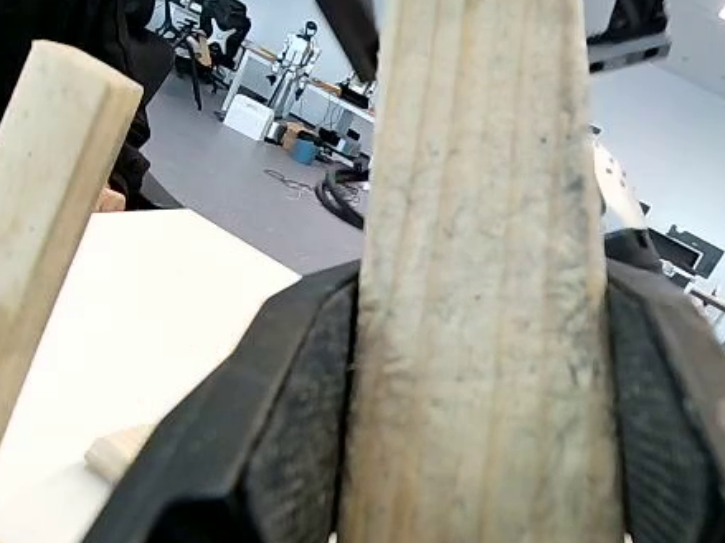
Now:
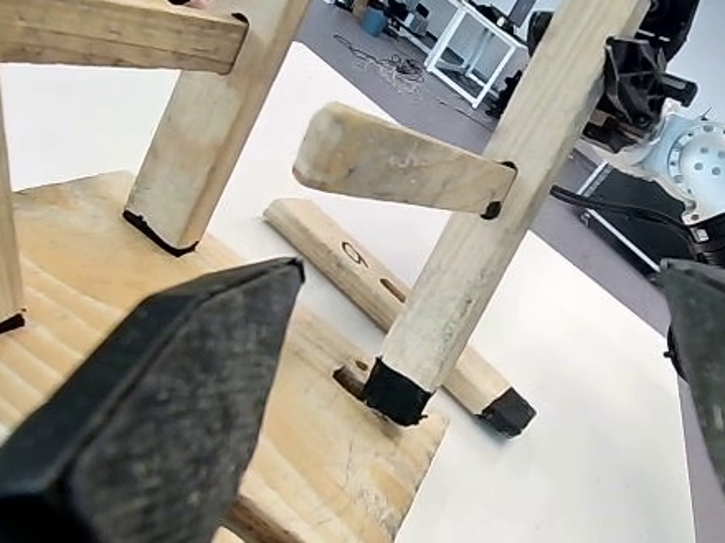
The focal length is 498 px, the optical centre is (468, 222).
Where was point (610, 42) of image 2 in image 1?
hidden
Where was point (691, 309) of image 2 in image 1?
on the gripper
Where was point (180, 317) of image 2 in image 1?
on the gripper
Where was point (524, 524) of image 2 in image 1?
out of view
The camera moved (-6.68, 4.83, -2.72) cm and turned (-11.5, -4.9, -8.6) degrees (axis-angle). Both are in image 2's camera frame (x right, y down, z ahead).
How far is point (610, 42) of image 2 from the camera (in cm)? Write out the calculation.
Same point in image 1: hidden, so can't triangulate
Depth ≈ 23.6 cm
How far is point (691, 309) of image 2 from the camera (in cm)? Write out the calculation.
Same point in image 1: it moves with the camera, so can't triangulate
Depth ≈ 8.5 cm
